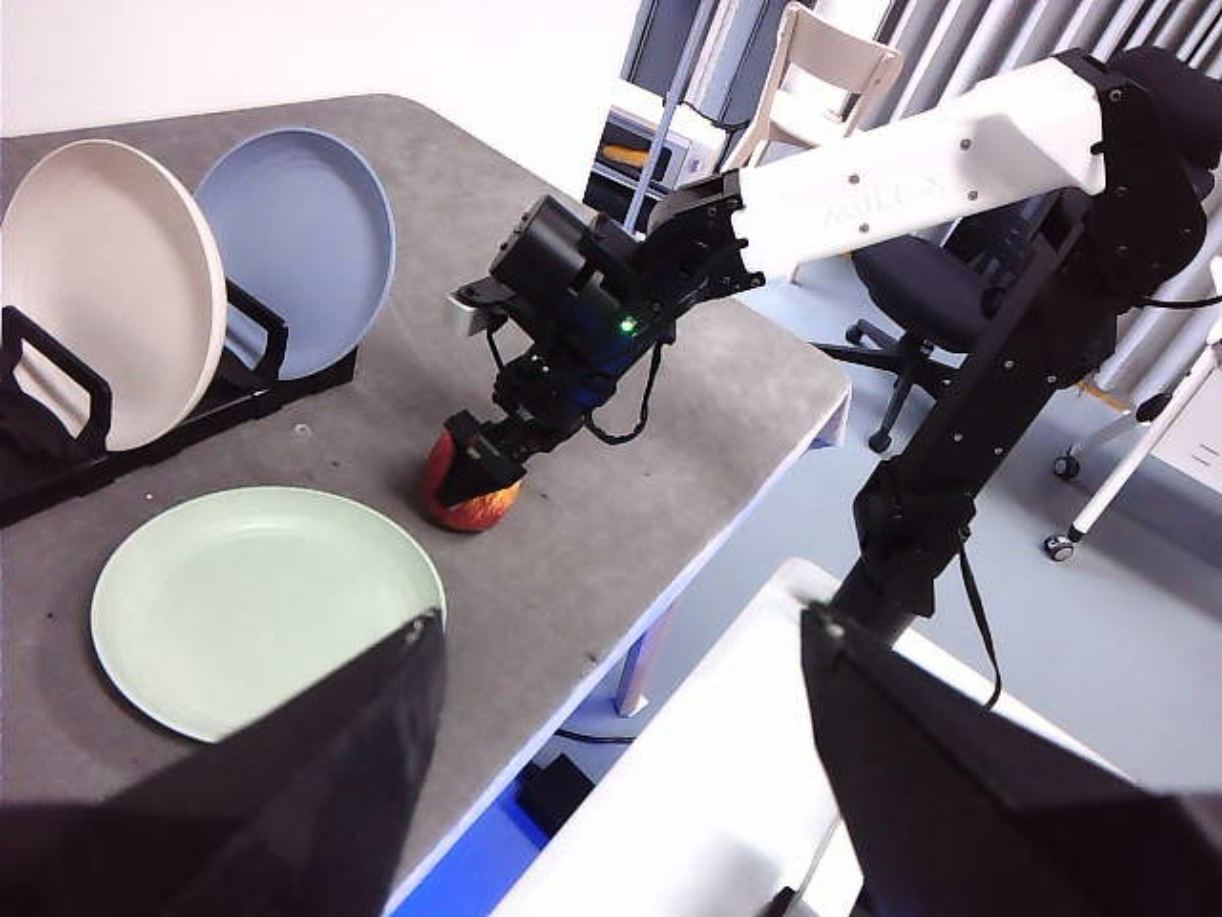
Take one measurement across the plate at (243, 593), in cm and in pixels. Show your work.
Physical size ~ 18.9 cm
Opposite edges: (109, 674), (381, 515)
Apparent size = sqrt((381 - 109)**2 + (674 - 515)**2) = 315 px
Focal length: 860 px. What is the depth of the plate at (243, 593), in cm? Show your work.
Depth = focal length * physical size / apparent size = 860 * 18.9 / 315 = 51.6 cm
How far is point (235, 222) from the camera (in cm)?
69.7
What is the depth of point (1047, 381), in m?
0.56
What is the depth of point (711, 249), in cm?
52.1
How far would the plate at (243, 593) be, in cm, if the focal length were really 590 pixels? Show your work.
Depth = focal length * physical size / apparent size = 590 * 18.9 / 315 = 35.4 cm
